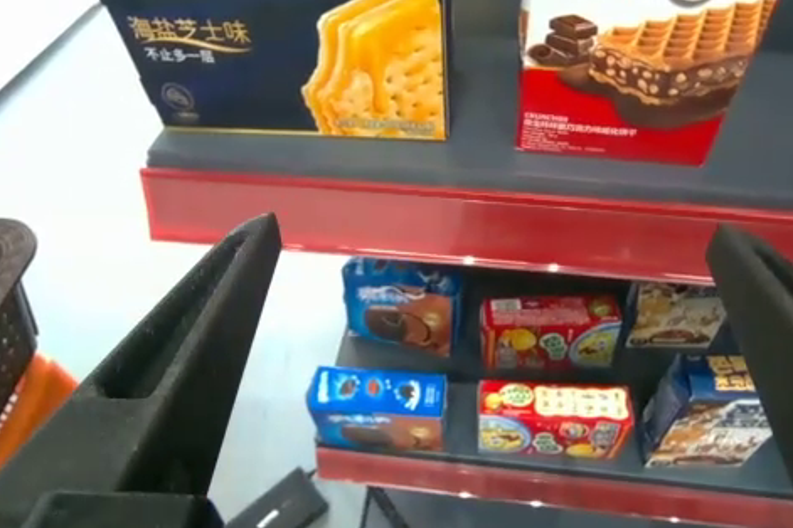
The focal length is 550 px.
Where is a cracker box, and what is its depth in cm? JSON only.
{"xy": [298, 44], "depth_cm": 25.9}
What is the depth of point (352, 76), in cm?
26.9
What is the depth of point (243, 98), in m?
0.288
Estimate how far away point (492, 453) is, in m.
0.581
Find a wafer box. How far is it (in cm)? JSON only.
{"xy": [652, 44], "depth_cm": 23.4}
